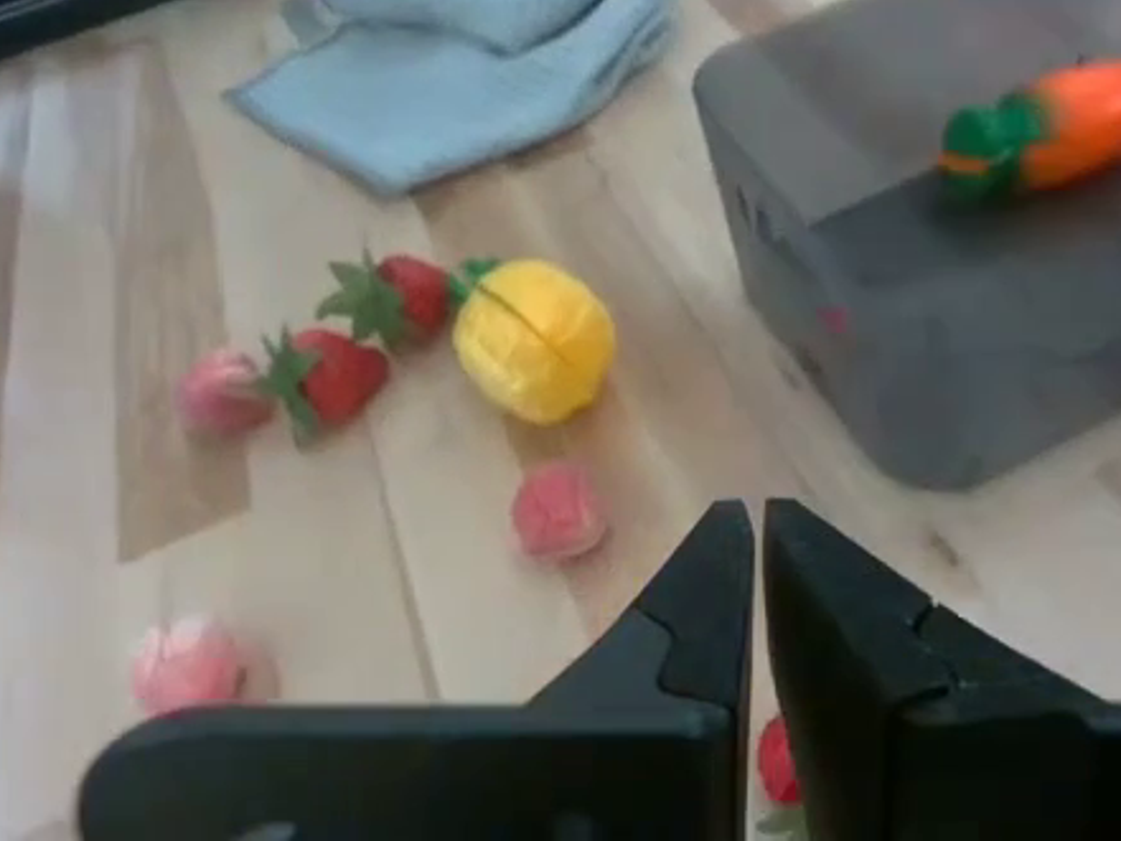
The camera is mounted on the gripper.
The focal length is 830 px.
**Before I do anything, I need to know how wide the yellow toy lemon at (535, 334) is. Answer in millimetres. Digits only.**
51

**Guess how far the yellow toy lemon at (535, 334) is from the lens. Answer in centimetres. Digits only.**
25.1

